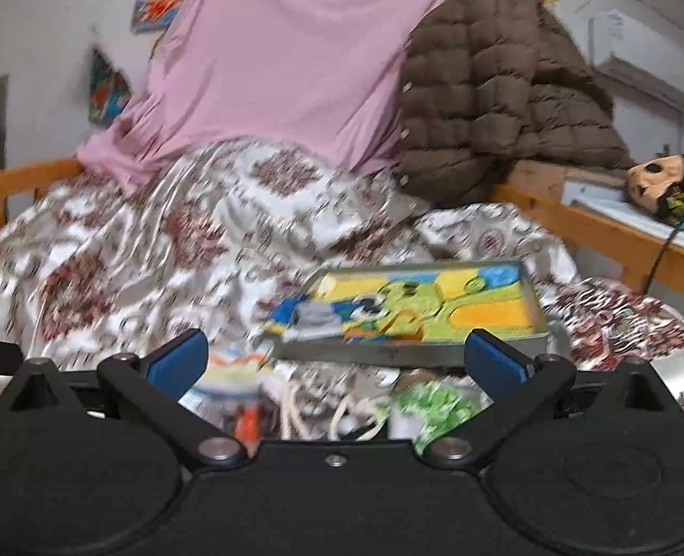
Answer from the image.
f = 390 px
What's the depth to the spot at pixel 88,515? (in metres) about 0.039 metres
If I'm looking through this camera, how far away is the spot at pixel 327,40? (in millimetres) about 1161 millimetres
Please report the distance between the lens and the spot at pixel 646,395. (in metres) about 0.072 metres
